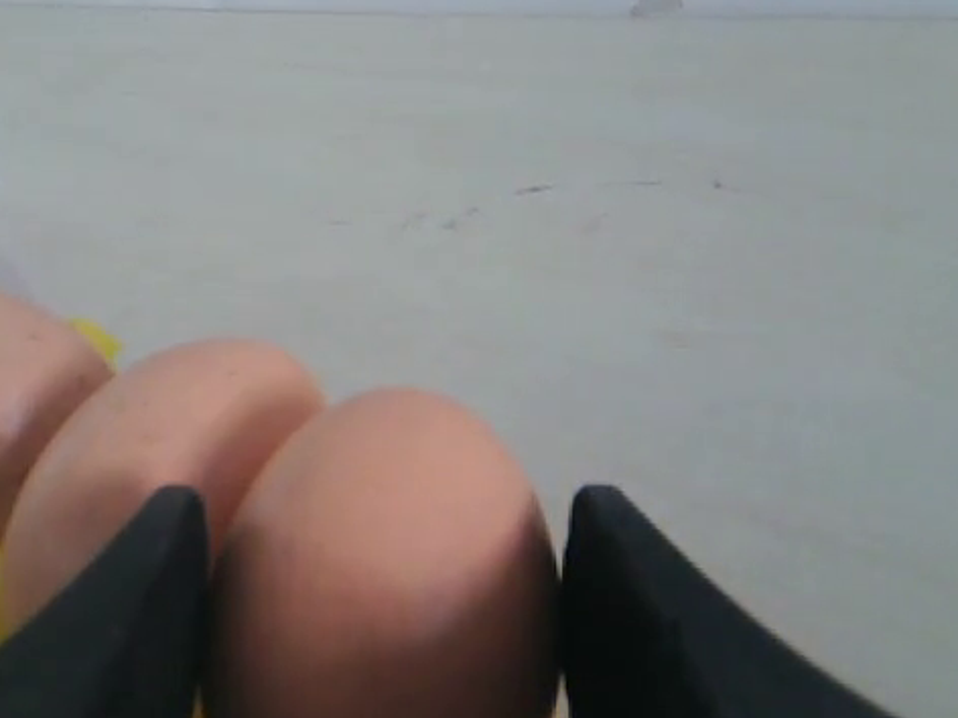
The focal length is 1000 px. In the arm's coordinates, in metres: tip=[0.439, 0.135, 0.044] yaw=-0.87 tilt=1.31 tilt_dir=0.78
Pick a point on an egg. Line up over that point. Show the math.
Egg: at (382, 678)
Going straight down, the gripper lands at: (389, 558)
Error right in the image ~ 0.002 m
Error up in the image ~ -0.024 m
Image right, in the arm's axes = (cos(yaw), sin(yaw)) = (cos(-0.87), sin(-0.87)) = (0.645, -0.764)
Image up, in the arm's axes = (-sin(yaw), cos(yaw)) = (0.764, 0.645)
Move = error right * image right + error up * image up = 0.002 * (0.645, -0.764) + (-0.024) * (0.764, 0.645) = (-0.017, -0.017) m
New position = tip + move = (0.439, 0.135) + (-0.017, -0.017) = (0.422, 0.118) m
Length of the move = sqrt((-0.017)**2 + (-0.017)**2) = 0.024 m
Lined up already (within 0.02 m)? 0.024 >= 0.02, so no
